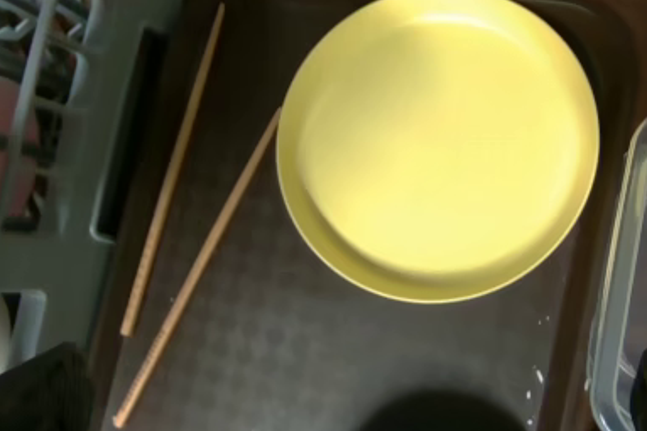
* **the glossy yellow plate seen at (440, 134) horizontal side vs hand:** Right
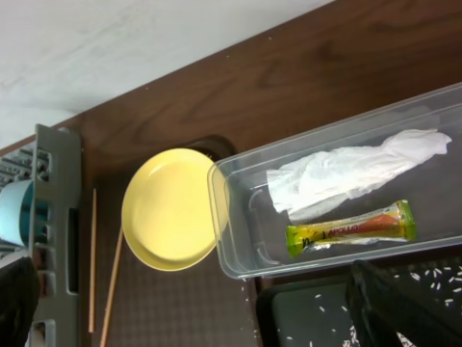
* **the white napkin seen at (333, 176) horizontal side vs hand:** Right
